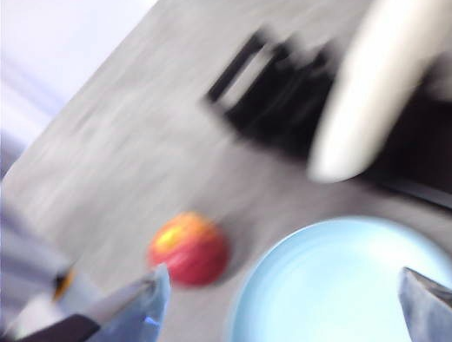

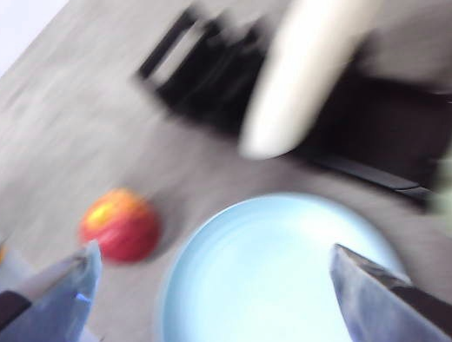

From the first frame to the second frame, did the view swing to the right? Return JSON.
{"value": "yes"}
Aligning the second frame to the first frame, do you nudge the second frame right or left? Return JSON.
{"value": "right"}
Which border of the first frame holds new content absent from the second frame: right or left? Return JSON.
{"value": "left"}
